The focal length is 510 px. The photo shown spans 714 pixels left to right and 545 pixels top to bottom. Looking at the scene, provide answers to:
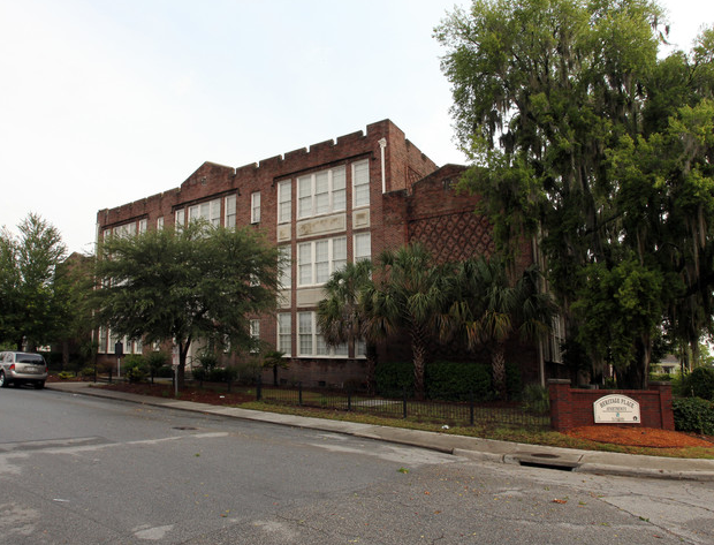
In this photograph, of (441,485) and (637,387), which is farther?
(637,387)

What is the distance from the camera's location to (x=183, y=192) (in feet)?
107

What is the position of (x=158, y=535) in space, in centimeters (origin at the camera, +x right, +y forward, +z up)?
(-211, 537, -279)

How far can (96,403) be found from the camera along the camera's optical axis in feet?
62.5

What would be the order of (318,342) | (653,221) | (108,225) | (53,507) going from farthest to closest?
1. (108,225)
2. (318,342)
3. (653,221)
4. (53,507)

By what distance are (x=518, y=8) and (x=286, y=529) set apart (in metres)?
16.8

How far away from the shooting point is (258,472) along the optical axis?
327 inches

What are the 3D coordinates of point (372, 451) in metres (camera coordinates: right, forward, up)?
(0.34, 11.00, -3.87)

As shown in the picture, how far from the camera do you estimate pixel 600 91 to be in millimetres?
15362

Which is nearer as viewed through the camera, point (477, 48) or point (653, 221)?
point (653, 221)

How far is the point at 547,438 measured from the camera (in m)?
12.0

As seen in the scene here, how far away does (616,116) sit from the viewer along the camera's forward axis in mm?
15495

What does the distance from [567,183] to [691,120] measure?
380 cm

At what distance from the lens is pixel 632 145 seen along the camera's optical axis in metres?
13.5

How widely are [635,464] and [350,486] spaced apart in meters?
5.84

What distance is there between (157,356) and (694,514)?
29.9 m

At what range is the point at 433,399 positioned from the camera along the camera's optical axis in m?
19.2

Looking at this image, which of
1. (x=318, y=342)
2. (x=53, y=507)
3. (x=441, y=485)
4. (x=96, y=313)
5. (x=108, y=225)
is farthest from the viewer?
(x=108, y=225)

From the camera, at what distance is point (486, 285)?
59.3ft

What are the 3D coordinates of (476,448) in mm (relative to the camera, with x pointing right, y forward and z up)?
(2634, 11233, -3896)

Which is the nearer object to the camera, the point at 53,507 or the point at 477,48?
the point at 53,507

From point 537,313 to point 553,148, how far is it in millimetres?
5488

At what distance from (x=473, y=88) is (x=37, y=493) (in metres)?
16.7
